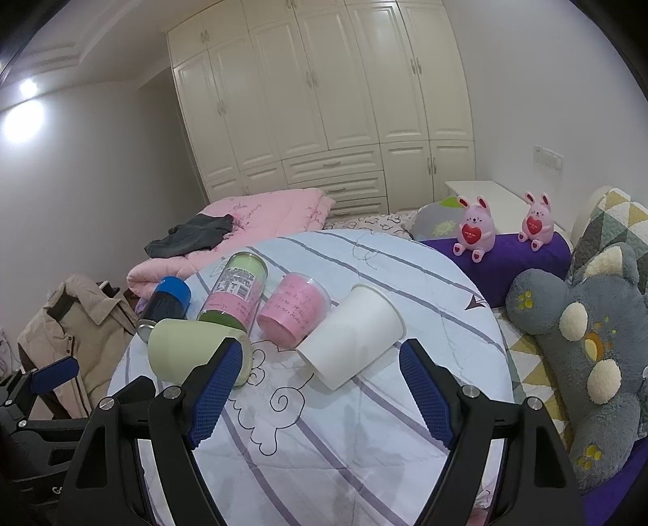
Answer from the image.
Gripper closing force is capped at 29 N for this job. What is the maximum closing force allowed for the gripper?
29 N
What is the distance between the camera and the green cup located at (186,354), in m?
0.21
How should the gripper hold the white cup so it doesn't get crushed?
Gently, with light, even pressure
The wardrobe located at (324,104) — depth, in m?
1.53
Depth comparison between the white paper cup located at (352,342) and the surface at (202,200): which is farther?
surface at (202,200)
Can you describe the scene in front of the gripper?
Several cups and containers sit together on a round surface covered with a white, striped cloth in a bedroom. A tall white wardrobe fills the back wall, with pink bedding in front of it. Soft toys, including a large grey one and two pink rabbit figures, are on the right.
